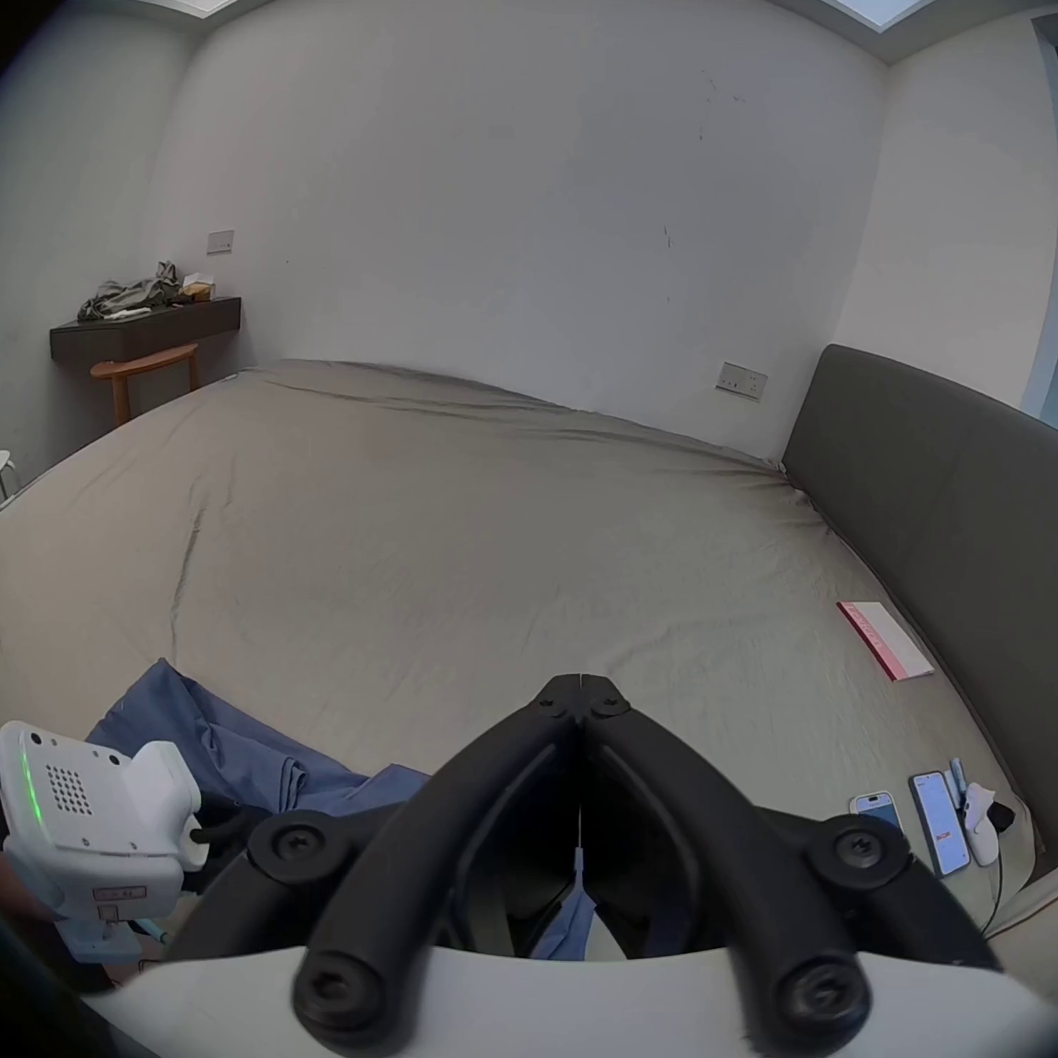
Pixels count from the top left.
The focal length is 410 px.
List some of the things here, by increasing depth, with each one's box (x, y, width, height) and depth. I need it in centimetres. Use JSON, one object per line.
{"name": "smartphone", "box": [849, 791, 55, 39], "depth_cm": 32.1}
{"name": "pink and white box", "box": [837, 601, 97, 80], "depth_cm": 59.3}
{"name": "white wall socket", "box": [716, 362, 52, 39], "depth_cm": 133.0}

